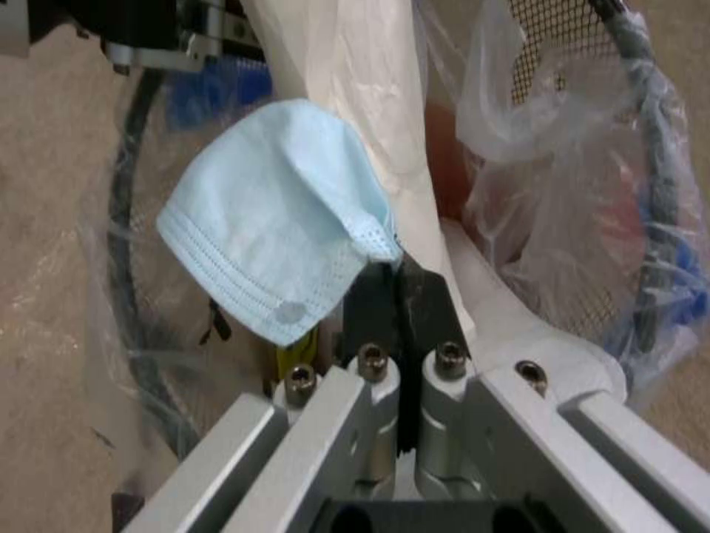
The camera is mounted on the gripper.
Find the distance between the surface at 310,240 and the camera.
12.0 cm
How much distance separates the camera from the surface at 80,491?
43.8 cm
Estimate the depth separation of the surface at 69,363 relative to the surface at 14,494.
7.5 cm
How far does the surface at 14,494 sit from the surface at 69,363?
12.7 cm
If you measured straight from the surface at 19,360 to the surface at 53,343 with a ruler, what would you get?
4.2 cm
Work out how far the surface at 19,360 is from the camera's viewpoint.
51.2 cm
